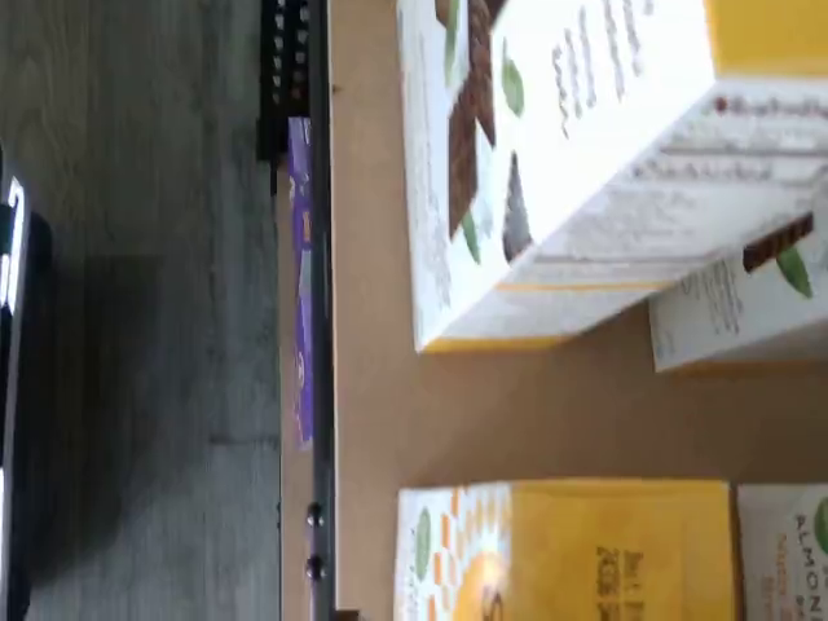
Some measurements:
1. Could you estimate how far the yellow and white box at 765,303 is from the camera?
0.232 m
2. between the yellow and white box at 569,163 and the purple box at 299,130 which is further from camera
the purple box
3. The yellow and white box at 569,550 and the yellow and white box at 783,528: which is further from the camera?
the yellow and white box at 783,528
